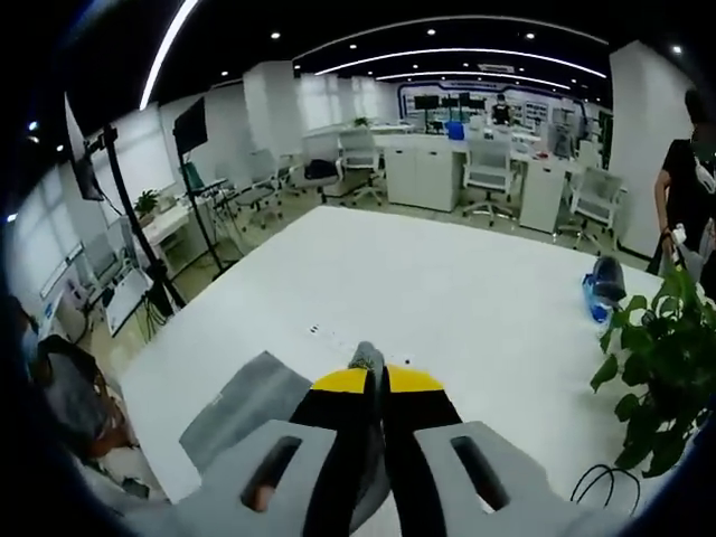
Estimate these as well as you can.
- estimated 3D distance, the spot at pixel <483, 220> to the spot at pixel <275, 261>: 229 cm
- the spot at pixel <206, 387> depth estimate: 40 cm
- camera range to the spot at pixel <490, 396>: 34 cm
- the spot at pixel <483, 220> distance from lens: 238 cm
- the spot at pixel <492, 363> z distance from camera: 40 cm
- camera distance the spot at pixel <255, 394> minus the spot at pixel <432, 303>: -16 cm
